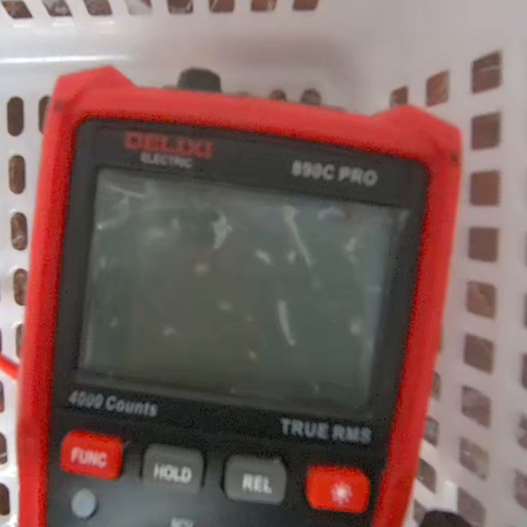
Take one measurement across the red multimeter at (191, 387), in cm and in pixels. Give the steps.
Physical size ≈ 7.8 cm
Endpoints: (22, 366), (424, 418)
Size in the image = sqrt((424 - 22)^2 + (418 - 366)^2) = 405 px
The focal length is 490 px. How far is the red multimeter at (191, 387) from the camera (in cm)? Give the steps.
Depth = focal length * physical size / size in the image = 490 * 7.8 / 405 = 9.4 cm
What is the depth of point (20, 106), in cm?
14.1
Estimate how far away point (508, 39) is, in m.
0.087
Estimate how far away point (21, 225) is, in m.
0.146
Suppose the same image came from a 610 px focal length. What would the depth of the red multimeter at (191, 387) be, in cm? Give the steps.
Depth = focal length * physical size / size in the image = 610 * 7.8 / 405 = 11.7 cm
